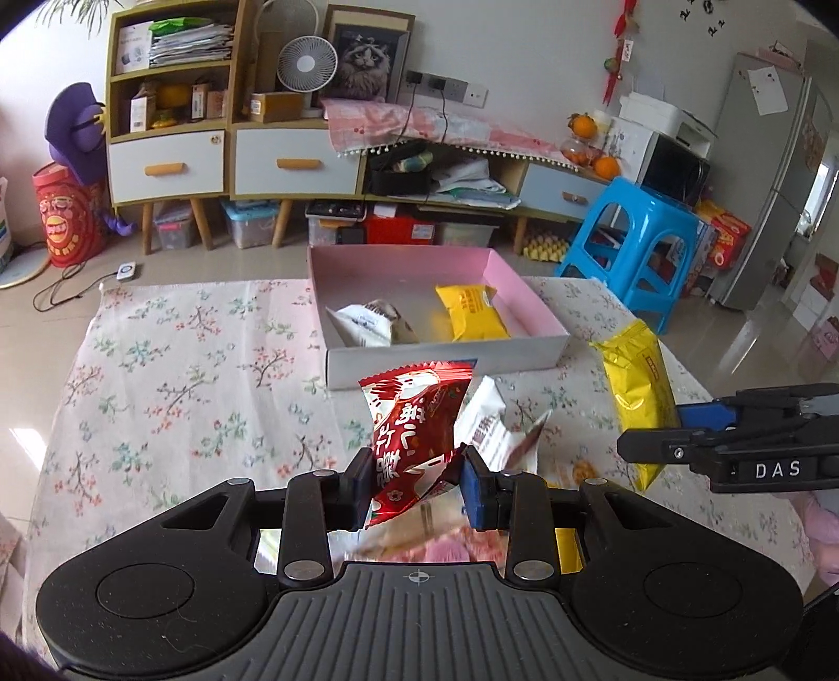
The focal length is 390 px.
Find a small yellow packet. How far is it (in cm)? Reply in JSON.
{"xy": [475, 309], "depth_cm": 39.8}
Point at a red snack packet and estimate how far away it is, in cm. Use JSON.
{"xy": [415, 425], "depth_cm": 14.3}
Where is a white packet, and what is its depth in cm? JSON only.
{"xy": [367, 325], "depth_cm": 34.9}
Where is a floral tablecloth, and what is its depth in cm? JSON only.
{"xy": [200, 377], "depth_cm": 32.0}
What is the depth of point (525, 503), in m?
0.087
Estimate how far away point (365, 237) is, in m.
1.029
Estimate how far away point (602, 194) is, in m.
1.169
